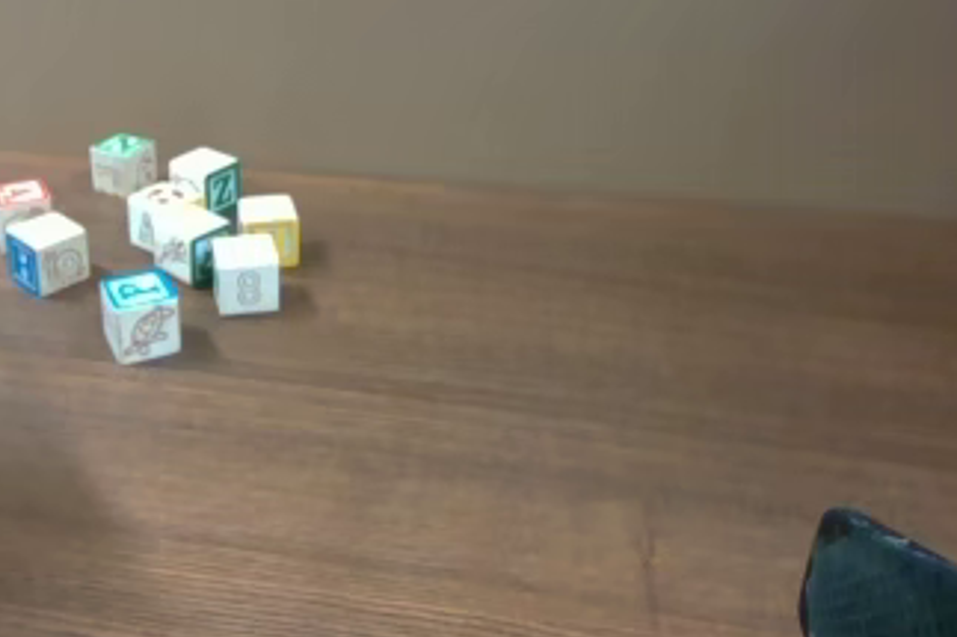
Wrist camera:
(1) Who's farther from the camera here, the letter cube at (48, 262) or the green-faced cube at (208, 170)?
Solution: The green-faced cube.
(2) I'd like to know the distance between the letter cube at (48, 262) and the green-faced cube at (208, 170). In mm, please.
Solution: About 112 mm.
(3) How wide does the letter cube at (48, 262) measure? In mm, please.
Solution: About 38 mm.
